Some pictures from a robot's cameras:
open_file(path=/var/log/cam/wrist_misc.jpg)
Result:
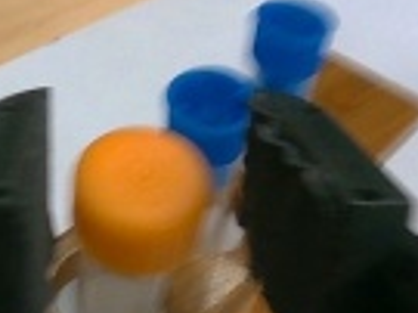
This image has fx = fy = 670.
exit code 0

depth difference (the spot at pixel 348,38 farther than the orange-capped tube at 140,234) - 288mm
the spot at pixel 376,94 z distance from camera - 193mm
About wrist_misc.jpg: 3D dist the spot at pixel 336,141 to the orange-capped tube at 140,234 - 28mm
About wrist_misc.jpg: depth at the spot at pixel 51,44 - 327mm
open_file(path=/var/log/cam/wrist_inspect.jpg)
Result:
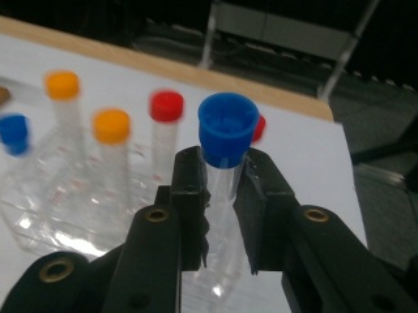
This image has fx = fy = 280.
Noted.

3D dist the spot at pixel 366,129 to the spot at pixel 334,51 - 464mm
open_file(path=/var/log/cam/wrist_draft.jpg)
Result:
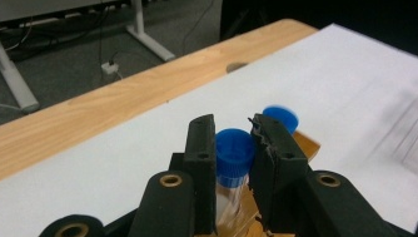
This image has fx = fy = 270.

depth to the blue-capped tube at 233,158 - 92mm
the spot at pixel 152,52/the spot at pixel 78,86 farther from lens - the spot at pixel 152,52
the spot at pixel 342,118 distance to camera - 322mm
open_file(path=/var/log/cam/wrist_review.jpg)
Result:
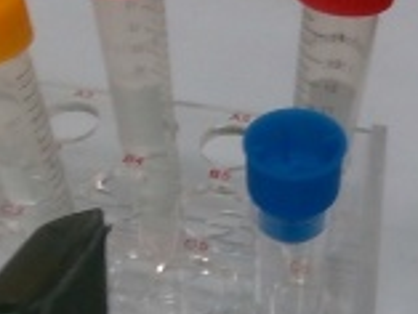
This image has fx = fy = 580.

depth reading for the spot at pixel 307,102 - 137mm
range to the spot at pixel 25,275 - 76mm
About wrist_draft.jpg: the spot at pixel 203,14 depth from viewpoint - 2156mm
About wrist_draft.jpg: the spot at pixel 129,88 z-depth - 367mm
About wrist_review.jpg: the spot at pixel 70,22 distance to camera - 341mm
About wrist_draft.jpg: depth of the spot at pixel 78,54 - 1574mm
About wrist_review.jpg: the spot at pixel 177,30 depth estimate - 335mm
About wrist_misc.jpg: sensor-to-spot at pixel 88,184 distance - 83mm
